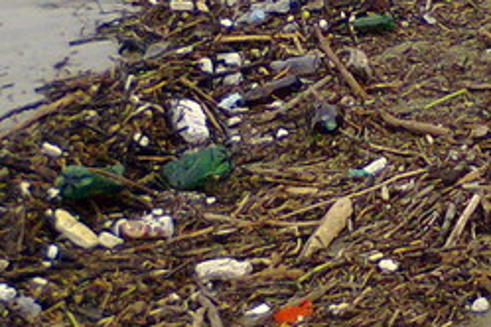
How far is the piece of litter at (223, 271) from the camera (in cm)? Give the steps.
Edges: (194, 270), (252, 269)
Physical size ≈ 18.1 cm
Size in the image = √((252 - 194)² + (270 - 269)²) = 58 px
Focal length ≈ 1070 px
Depth = focal length × physical size / size in the image = 1070 × 18.1 / 58 = 333.9 cm
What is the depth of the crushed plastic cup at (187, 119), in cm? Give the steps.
Edges: (191, 99), (191, 146)
Physical size ≈ 18.9 cm
Size in the image = 146 - 99 = 47 px
Depth = focal length × physical size / size in the image = 1070 × 18.9 / 47 = 430.3 cm
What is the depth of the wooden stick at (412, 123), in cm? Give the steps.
Edges: (378, 116), (450, 134)
Physical size ≈ 28.0 cm
Size in the image = √((450 - 378)² + (134 - 116)²) = 74 px
Depth = focal length × physical size / size in the image = 1070 × 28.0 / 74 = 404.9 cm
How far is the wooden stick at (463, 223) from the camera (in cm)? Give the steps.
Edges: (479, 193), (447, 248)
Physical size ≈ 20.0 cm
Size in the image = √((479 - 447)² + (248 - 193)²) = 64 px
Depth = focal length × physical size / size in the image = 1070 × 20.0 / 64 = 334.4 cm
